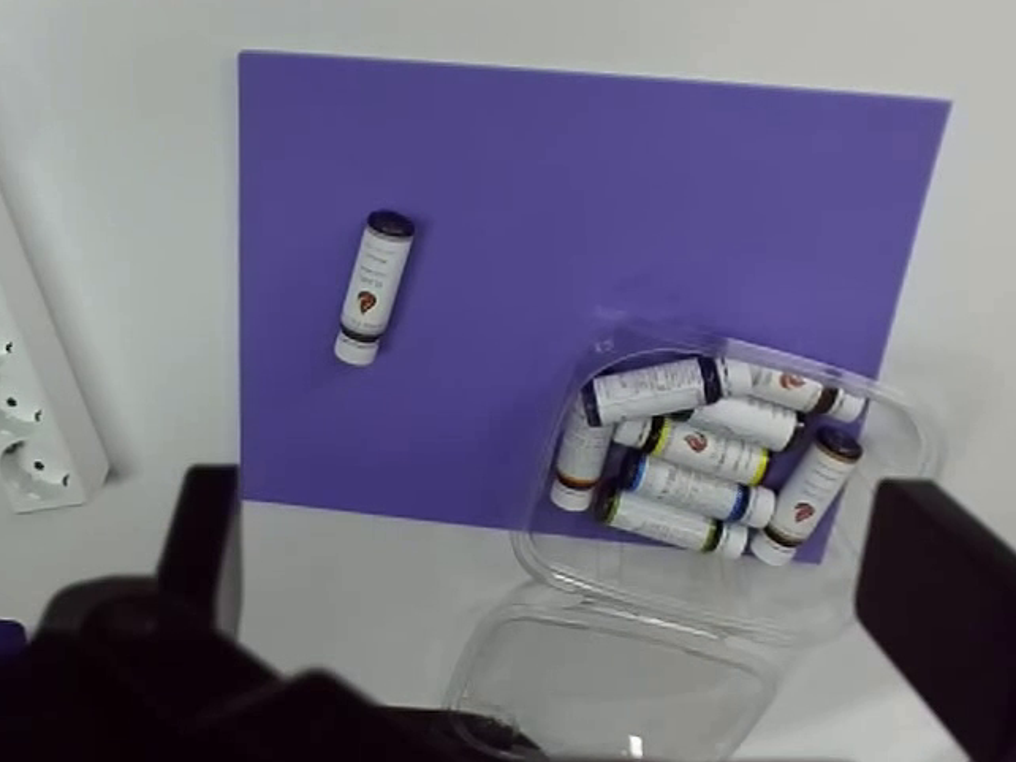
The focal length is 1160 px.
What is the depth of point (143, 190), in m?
0.594
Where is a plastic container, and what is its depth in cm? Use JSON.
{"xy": [920, 430], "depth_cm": 59.7}
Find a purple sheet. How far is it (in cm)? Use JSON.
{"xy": [464, 170], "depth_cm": 56.4}
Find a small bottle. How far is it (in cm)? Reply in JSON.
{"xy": [375, 292], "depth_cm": 57.8}
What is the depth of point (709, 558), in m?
0.647
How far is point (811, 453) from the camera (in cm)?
59.1
